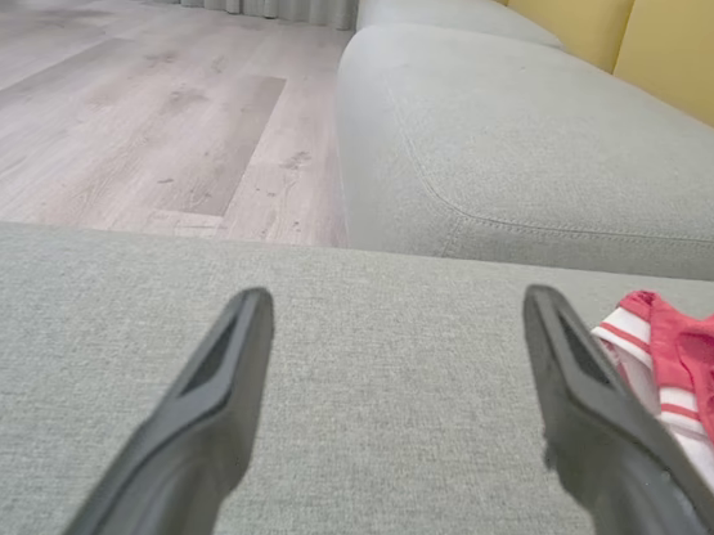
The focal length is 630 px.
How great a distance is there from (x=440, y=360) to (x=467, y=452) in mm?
56

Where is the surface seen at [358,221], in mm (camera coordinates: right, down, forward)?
(2, -59, 810)

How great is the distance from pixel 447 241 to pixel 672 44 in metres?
1.004

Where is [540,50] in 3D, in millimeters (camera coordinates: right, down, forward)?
(399, -472, 1333)

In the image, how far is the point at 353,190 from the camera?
0.895 meters

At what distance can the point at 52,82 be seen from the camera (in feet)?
6.129

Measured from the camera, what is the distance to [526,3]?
2.283 m

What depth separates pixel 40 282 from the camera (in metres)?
0.316

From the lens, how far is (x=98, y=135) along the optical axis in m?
1.539

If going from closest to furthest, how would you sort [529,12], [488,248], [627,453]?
[627,453], [488,248], [529,12]

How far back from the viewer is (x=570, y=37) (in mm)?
1805

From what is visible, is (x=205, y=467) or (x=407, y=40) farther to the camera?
(x=407, y=40)

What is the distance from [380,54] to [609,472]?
1.148 metres

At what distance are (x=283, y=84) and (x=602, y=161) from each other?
5.713ft

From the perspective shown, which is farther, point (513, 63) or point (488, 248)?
point (513, 63)

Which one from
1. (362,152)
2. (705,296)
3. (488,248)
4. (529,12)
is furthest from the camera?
(529,12)

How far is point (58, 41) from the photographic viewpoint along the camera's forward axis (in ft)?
7.692

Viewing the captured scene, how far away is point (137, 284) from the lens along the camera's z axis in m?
0.322

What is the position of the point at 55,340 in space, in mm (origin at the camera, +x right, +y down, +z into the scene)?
(-126, 30, 271)

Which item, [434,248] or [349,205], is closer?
[434,248]

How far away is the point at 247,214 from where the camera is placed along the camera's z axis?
4.140ft

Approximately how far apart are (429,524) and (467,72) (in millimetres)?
856

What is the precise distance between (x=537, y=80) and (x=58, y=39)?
2070mm
